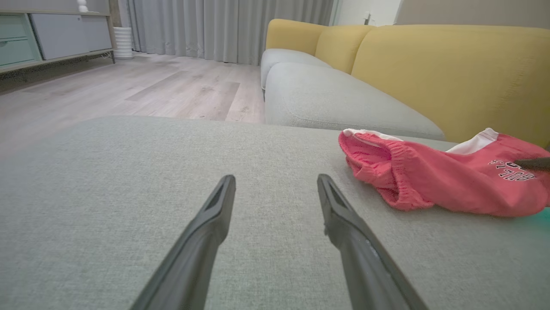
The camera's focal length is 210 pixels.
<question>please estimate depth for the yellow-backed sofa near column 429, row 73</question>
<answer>0.827 m</answer>
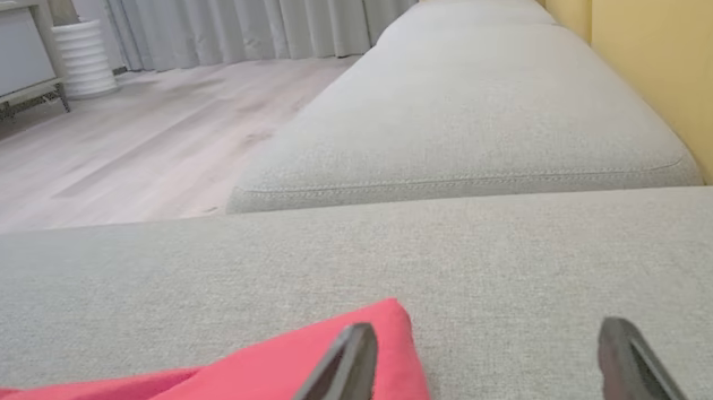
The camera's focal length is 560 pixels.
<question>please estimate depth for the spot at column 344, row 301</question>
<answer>0.304 m</answer>
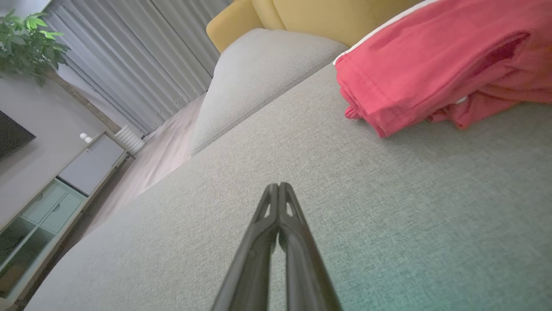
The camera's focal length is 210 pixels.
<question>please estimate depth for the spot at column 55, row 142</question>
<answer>2.270 m</answer>
